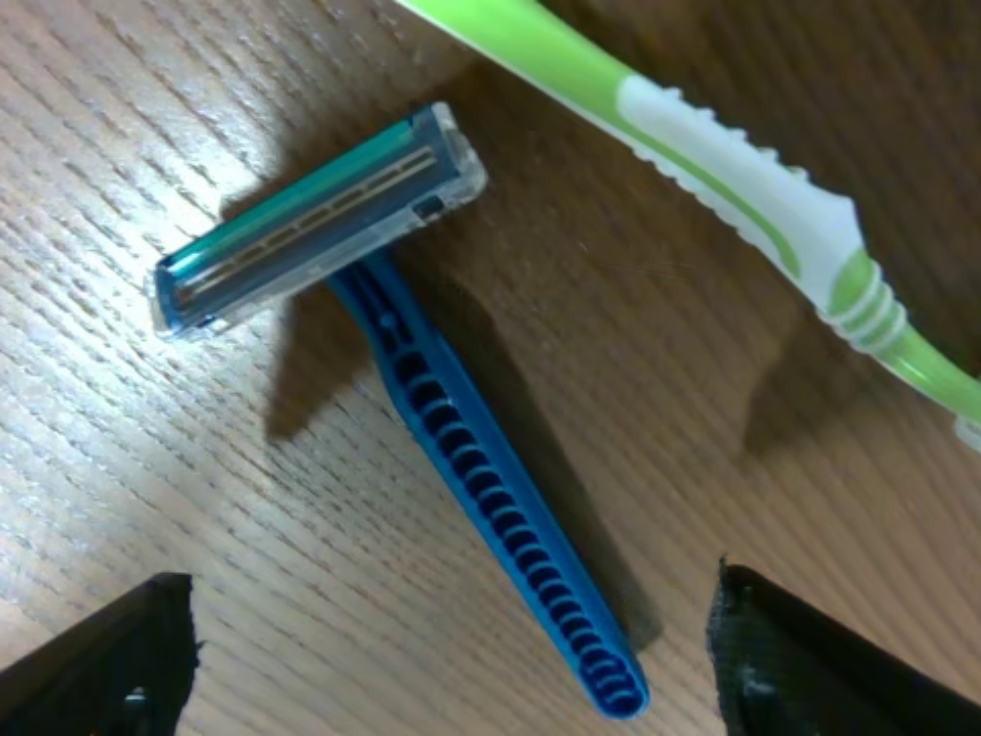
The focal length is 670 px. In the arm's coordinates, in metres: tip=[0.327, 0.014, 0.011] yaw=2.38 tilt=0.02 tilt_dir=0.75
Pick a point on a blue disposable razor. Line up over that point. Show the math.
Blue disposable razor: pixel (313, 236)
Where the gripper would land: (432, 500)
Offset right in the picture: about -0.014 m
Offset up in the picture: about 0.051 m
Picture right, in the arm's axes = (cos(yaw), sin(yaw)) = (cos(2.38), sin(2.38)) = (-0.724, 0.690)
Picture up, in the arm's axes = (-sin(yaw), cos(yaw)) = (-0.690, -0.724)
Move = offset right * picture right + offset up * picture up = -0.014 * (-0.724, 0.690) + 0.051 * (-0.690, -0.724) = (-0.025, -0.047) m
Goal = tip + move = (0.327, 0.014) + (-0.025, -0.047) = (0.302, -0.033) m
Length of the move = sqrt((-0.025)^2 + (-0.047)^2) = 0.053 m
Lined up before the move (within 0.02 m)? 0.053 >= 0.02, so no
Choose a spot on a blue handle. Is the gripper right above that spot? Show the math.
Blue handle: pixel (440, 405)
Where the gripper would land: (432, 500)
Offset right in the picture: about 0.001 m
Offset up in the picture: about 0.023 m
Picture right, in the arm's axes = (cos(yaw), sin(yaw)) = (cos(2.38), sin(2.38)) = (-0.724, 0.690)
Picture up, in the arm's axes = (-sin(yaw), cos(yaw)) = (-0.690, -0.724)
Move = offset right * picture right + offset up * picture up = 0.001 * (-0.724, 0.690) + 0.023 * (-0.690, -0.724) = (-0.017, -0.016) m
Goal = tip + move = (0.327, 0.014) + (-0.017, -0.016) = (0.310, -0.002) m
Length of the move = sqrt((-0.017)^2 + (-0.016)^2) = 0.023 m
Lined up (within 0.02 m)? 0.023 >= 0.02, so no
